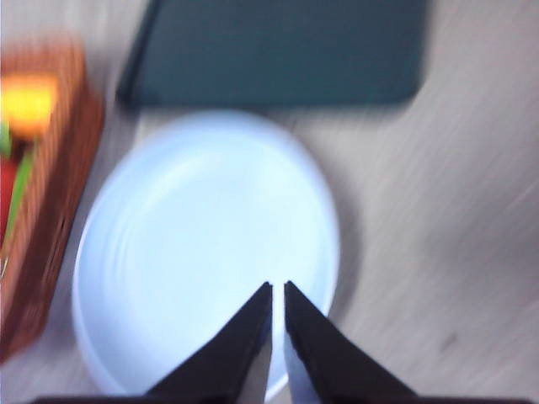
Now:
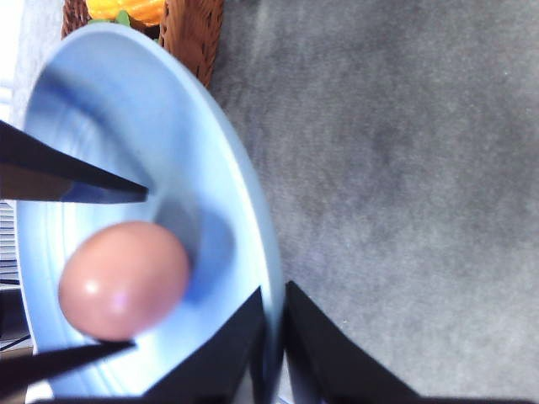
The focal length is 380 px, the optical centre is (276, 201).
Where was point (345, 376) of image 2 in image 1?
on the gripper
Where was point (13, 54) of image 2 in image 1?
out of view
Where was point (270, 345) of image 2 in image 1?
on the gripper
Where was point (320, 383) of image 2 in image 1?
on the gripper
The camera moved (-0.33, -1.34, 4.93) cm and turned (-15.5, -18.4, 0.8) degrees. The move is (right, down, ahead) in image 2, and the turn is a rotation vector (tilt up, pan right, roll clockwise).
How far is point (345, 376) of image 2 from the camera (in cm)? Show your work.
Match in image 1: it moves with the camera, so can't triangulate
Depth: about 7.1 cm
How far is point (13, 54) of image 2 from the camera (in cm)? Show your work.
Match in image 1: out of view, so can't triangulate
Depth: about 68.4 cm
